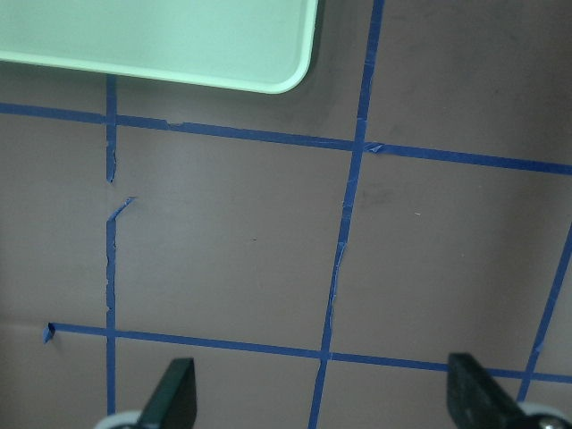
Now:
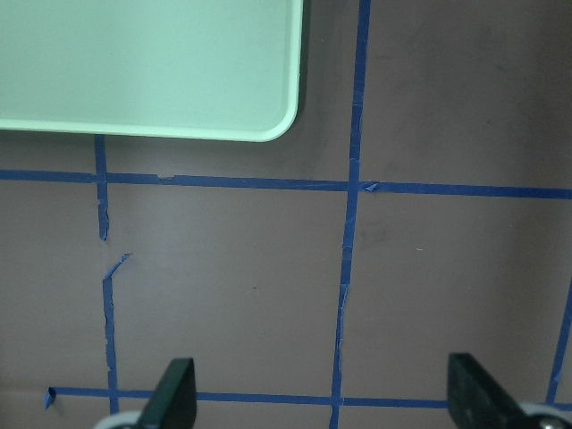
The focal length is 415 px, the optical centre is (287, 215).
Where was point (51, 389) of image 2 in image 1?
[50, 324]
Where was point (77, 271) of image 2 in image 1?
[82, 210]
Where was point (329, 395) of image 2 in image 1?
[318, 349]
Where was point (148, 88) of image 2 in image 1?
[163, 32]
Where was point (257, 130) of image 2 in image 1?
[268, 83]
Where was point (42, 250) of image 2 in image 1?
[49, 188]
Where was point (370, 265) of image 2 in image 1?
[368, 226]
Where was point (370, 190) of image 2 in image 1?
[374, 151]
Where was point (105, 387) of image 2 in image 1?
[103, 326]
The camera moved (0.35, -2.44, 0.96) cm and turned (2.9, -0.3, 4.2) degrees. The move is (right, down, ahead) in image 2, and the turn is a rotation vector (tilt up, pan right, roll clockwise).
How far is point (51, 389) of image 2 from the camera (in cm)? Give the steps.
Match in image 1: (50, 324)
Lens distortion: small
Corrected for the turn = (50, 324) rotated by (-2.9, 0.3, -4.2) degrees = (59, 364)
Shift in y = 364 - 389 = -25 px
Pixels from centre = 364 - 215 = 149 px
Depth = (focal length * move down - pixels from centre * move ahead) / shift = (415 * (-2.44) - 149 * 0.96) / (-25) = (-1012.6 - 143.04) / (-25) = -1155.64 / (-25) = 46.2 cm
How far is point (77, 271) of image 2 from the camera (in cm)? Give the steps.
Match in image 1: (82, 210)
Lens distortion: small
Corrected for the turn = (82, 210) rotated by (-2.9, 0.3, -4.2) degrees = (85, 246)
Shift in y = 246 - 271 = -25 px
Pixels from centre = 246 - 215 = 31 px
Depth = (focal length * move down - pixels from centre * move ahead) / shift = (415 * (-2.44) - 31 * 0.96) / (-25) = (-1012.6 - 29.76) / (-25) = -1042.36 / (-25) = 41.7 cm
